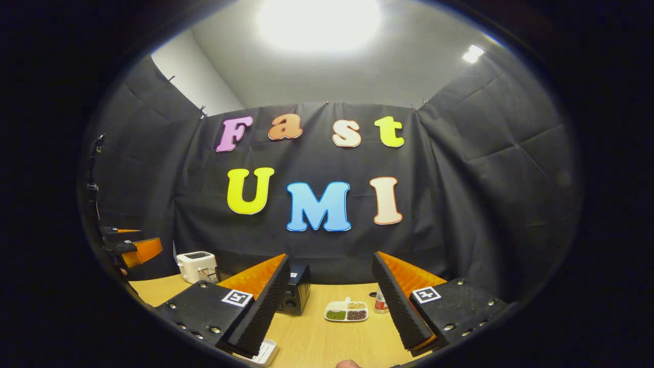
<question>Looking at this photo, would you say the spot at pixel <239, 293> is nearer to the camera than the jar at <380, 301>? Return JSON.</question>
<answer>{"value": true}</answer>
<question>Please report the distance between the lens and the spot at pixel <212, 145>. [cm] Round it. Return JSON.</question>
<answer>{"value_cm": 99}</answer>
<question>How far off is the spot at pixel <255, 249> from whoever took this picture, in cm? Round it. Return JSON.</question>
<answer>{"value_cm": 80}</answer>
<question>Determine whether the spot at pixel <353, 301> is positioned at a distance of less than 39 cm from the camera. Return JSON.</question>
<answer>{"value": false}</answer>
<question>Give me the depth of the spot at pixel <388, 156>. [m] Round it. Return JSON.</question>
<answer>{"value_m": 0.94}</answer>
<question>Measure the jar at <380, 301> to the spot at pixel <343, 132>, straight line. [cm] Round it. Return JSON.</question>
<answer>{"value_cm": 103}</answer>
